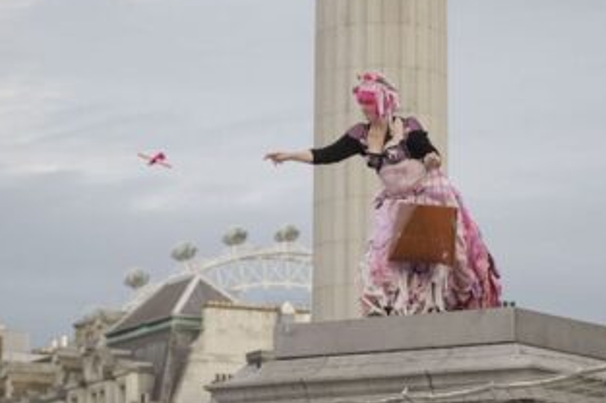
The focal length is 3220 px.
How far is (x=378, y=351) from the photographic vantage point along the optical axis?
2953cm

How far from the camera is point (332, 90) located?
153ft

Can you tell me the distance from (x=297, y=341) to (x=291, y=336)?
13 centimetres

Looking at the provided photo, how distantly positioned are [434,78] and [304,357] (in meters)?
17.7

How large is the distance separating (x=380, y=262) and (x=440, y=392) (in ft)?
10.2

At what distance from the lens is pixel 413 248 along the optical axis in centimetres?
3122

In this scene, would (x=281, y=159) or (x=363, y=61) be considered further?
(x=363, y=61)

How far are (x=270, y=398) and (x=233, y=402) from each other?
0.42 metres

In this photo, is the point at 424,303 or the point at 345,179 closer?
the point at 424,303

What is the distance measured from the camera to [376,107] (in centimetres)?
3205

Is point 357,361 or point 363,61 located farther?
point 363,61

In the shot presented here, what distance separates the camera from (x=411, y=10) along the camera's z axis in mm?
46529

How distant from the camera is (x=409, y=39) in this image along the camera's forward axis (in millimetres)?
46687

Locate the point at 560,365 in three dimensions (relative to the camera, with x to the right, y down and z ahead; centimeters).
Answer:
(231, 147, 2886)

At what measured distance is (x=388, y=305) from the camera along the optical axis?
31.4m

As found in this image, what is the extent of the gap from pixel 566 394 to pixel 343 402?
2.03 m

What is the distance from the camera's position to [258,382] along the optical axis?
97.5 ft

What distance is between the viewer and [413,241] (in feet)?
102

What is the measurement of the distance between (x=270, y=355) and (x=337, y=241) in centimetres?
1416

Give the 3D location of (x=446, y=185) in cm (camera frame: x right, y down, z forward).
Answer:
(144, -16, 3222)

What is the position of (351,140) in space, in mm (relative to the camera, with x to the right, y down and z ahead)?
(488, -615, 32465)
